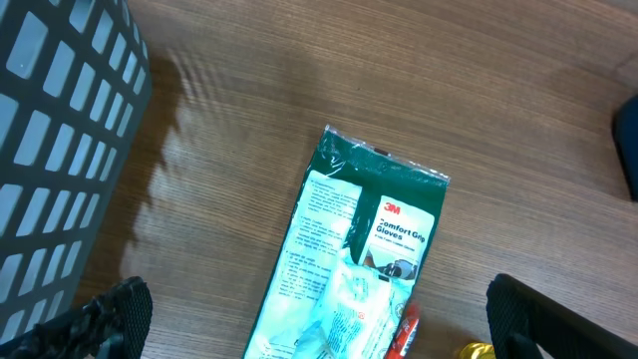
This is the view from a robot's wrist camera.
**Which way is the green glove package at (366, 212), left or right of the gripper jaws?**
right

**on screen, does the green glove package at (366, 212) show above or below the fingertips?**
above

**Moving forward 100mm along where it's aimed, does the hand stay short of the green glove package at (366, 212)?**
yes

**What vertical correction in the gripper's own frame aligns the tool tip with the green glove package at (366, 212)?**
down by 87mm

